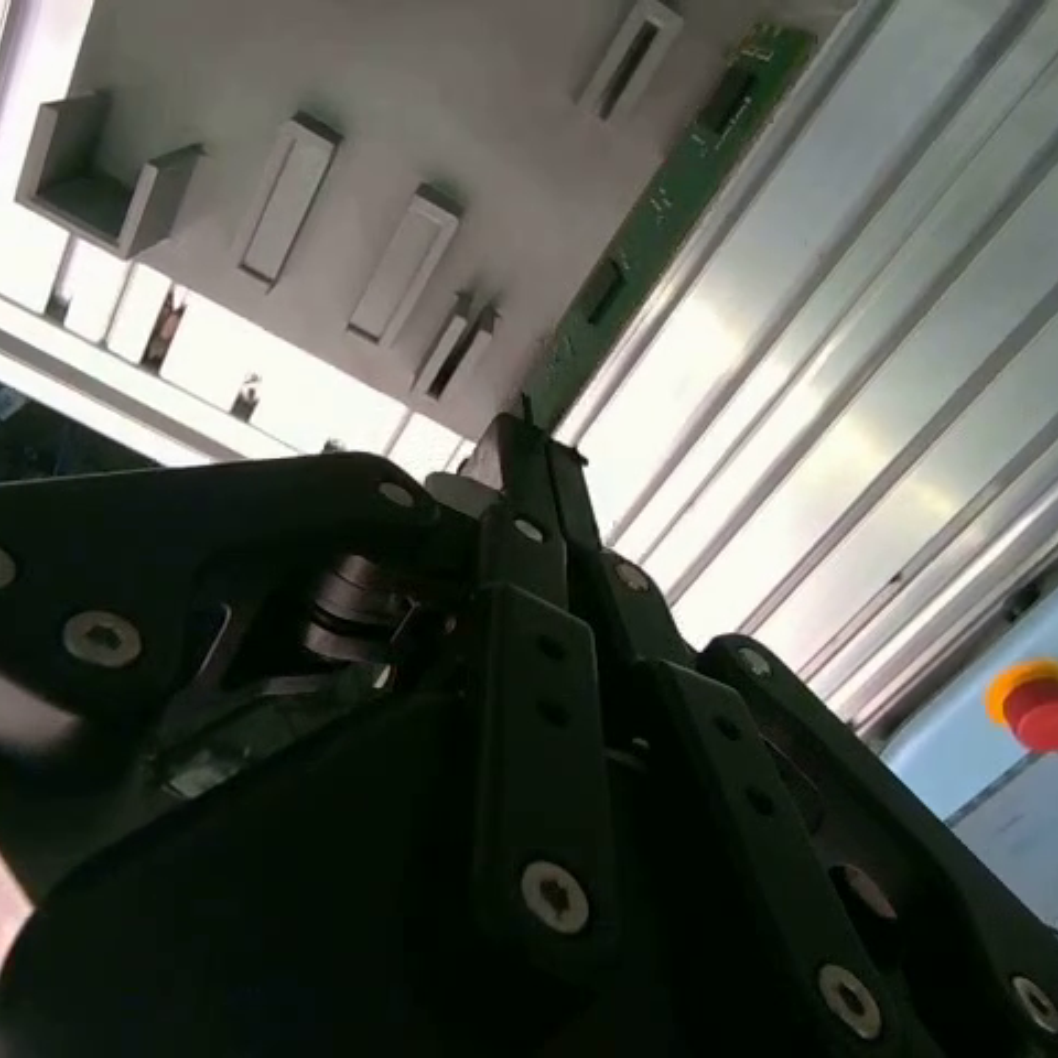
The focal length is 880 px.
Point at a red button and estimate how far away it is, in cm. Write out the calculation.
Position in the image: (1041, 708)
Opposite edges: (1020, 664), (1055, 752)
Apparent size = sqrt((1055 - 1020)^2 + (752 - 664)^2) = 95 px
Real size ≈ 3.7 cm
Distance = focal length * real size / apparent size = 880 * 3.7 / 95 = 34.3 cm
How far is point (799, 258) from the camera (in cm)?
31.2
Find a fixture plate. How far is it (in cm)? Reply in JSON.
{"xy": [428, 111], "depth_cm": 28.7}
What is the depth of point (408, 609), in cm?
11.6
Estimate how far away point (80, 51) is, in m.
0.285
